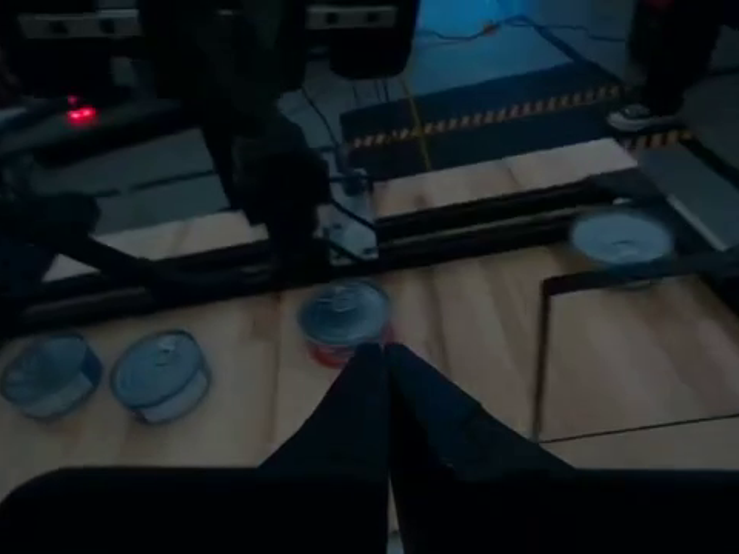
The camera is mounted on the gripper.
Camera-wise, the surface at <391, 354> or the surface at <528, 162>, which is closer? surface at <391, 354>
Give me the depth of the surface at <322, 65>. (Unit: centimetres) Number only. 26.7
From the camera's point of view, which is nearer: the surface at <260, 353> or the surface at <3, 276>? surface at <260, 353>
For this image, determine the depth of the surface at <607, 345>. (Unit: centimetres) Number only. 42.2
